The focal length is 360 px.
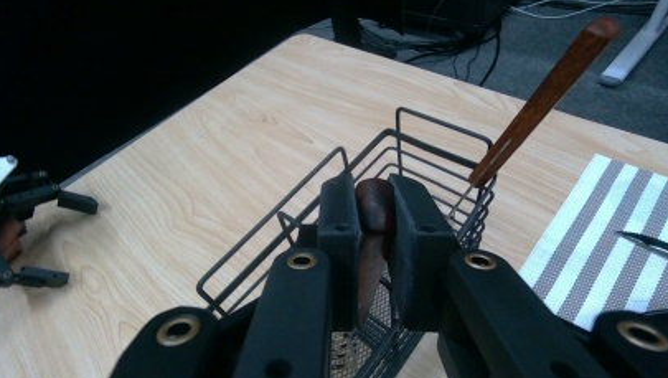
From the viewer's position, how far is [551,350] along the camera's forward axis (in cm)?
4.9

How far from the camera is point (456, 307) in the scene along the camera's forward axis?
0.232 ft

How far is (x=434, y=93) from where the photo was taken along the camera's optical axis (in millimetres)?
469

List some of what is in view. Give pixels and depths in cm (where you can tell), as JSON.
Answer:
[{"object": "brown wooden utensil handle", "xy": [373, 212], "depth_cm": 9.5}, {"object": "black wire basket", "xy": [414, 149]}]

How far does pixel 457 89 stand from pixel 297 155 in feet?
0.737

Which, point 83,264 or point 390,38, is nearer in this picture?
point 83,264

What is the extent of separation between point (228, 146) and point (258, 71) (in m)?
0.174

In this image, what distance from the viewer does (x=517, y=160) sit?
37.2 cm

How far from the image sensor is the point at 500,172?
36.7 centimetres

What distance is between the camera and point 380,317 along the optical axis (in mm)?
287

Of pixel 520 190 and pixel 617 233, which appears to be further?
pixel 520 190

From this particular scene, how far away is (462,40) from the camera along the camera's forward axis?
160.8 cm

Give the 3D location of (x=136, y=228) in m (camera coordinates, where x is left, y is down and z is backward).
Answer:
(0.227, 0.045, -0.410)

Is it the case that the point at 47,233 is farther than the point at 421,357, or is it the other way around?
the point at 47,233

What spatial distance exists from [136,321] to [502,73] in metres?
1.505

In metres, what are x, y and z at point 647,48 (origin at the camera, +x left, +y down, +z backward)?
(-1.143, -0.512, -1.300)

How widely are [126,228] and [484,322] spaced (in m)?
0.444

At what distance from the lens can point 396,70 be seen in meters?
0.519
